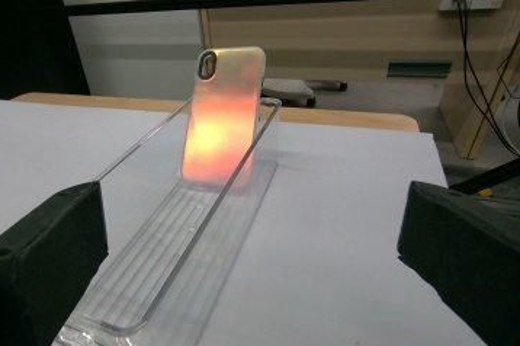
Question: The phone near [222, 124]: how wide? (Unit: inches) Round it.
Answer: Maybe 3 in.

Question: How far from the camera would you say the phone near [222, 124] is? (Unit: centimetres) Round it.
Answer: Depth: 32 cm.

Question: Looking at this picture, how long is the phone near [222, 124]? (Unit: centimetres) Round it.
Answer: I make the phone near [222, 124] about 14 cm.

